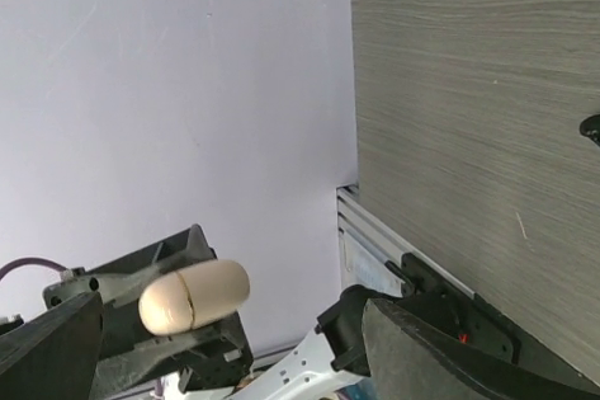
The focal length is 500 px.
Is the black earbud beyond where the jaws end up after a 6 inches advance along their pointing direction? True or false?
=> true
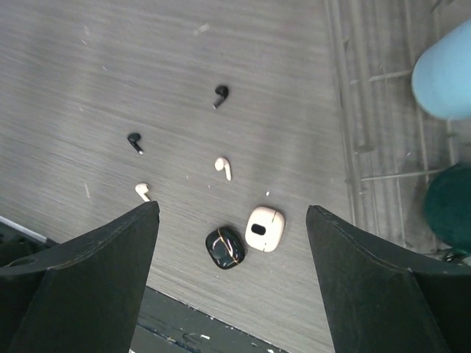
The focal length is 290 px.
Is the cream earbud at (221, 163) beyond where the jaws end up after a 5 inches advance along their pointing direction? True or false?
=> true
